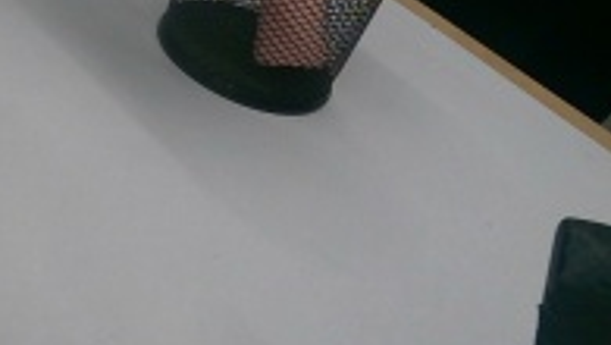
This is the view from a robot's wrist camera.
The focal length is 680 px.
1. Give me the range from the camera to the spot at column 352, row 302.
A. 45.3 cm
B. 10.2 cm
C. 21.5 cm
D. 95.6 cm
C. 21.5 cm
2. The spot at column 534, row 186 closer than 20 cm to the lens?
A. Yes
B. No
B. No
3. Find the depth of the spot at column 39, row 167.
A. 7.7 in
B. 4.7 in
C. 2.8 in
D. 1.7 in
A. 7.7 in
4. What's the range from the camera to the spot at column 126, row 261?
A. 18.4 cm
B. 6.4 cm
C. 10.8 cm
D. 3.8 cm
A. 18.4 cm
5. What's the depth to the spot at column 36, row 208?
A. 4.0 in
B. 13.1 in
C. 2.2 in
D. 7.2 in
D. 7.2 in
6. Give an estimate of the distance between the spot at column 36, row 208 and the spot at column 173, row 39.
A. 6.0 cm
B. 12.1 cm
B. 12.1 cm
